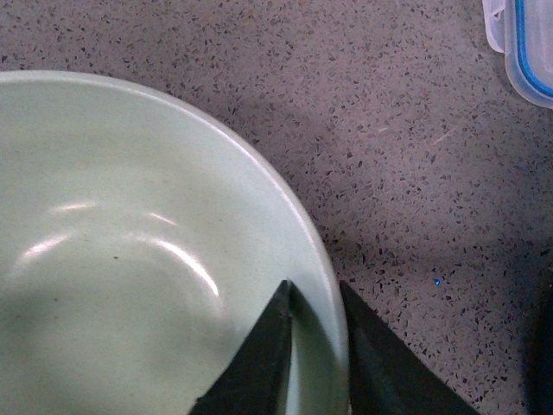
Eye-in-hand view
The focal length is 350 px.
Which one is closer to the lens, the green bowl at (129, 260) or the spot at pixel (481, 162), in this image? the green bowl at (129, 260)
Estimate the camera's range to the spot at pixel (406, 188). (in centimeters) approx. 13.8 centimeters
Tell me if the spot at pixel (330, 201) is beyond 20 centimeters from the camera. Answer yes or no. no
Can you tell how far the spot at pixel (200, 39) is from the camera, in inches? approx. 5.5 inches
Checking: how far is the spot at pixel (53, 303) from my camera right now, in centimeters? approx. 10.9 centimeters
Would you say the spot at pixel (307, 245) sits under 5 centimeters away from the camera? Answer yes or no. no
